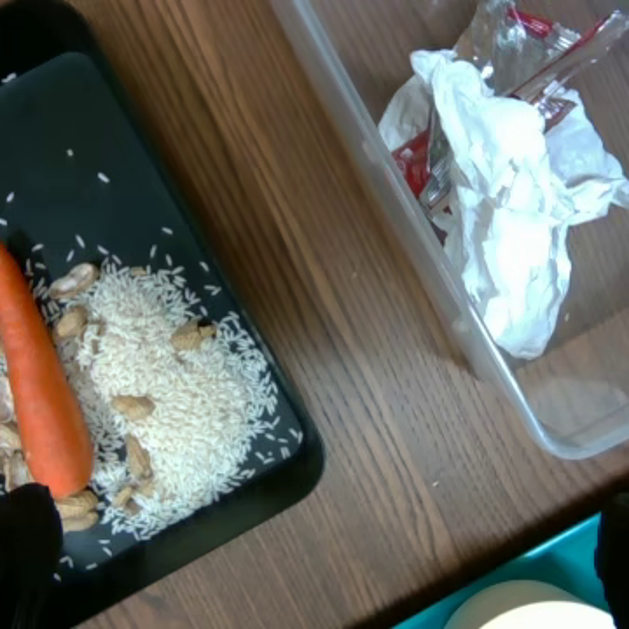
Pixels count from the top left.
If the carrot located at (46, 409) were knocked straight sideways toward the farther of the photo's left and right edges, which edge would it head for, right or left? Right
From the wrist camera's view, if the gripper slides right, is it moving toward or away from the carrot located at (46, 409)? Away from
